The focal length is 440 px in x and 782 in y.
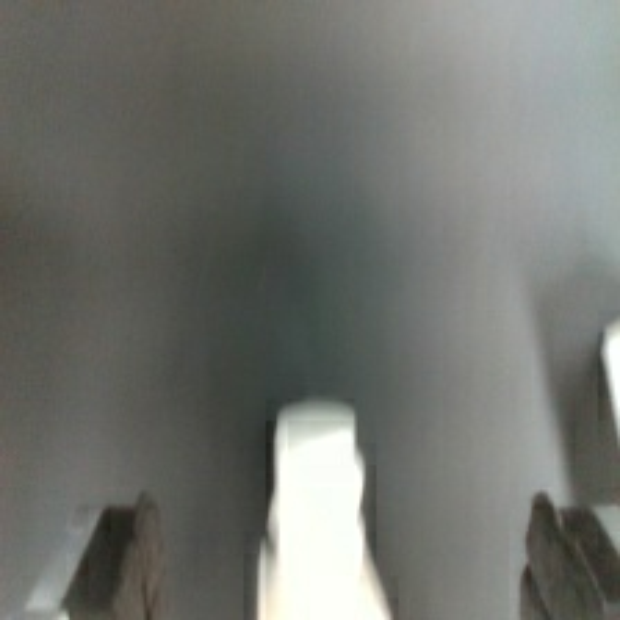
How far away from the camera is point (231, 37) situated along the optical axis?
0.403ft

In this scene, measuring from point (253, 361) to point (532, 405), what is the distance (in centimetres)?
8.9

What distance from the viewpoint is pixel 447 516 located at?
139mm

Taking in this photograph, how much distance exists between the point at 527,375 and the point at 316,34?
0.289 ft

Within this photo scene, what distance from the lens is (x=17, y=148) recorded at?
119 millimetres

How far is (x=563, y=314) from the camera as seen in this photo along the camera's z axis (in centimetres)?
13.8

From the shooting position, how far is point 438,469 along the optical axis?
0.452ft

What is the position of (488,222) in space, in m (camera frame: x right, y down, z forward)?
(0.053, -0.014, 0.134)

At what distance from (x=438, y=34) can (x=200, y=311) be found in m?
0.083

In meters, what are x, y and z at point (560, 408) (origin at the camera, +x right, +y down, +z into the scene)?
(0.079, 0.019, 0.141)

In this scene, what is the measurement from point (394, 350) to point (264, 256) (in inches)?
1.68

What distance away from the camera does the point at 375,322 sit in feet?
0.435

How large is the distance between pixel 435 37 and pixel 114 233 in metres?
0.098

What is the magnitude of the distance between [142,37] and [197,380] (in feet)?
0.184

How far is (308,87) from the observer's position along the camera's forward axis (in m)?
0.126

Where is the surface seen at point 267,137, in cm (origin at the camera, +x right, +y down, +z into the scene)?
(-1.4, -2.7, 12.6)

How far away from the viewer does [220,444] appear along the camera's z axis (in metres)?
0.130

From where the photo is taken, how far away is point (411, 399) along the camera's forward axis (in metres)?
0.136
